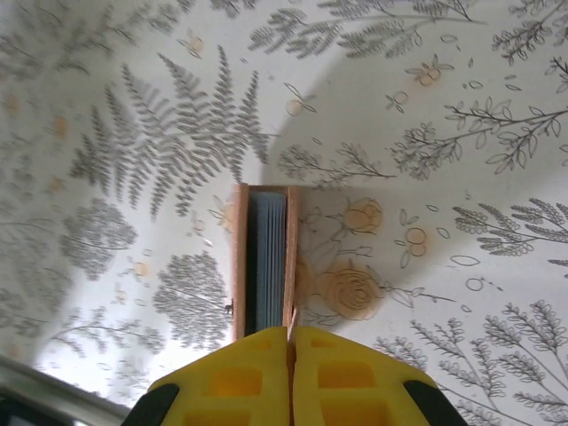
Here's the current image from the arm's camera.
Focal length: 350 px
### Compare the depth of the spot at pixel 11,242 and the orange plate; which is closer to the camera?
Not in frame.

### what depth is the worktop near 462,133 at
15.0 cm.

### the card holder vs the spot at pixel 478,69, which is further away
The card holder.

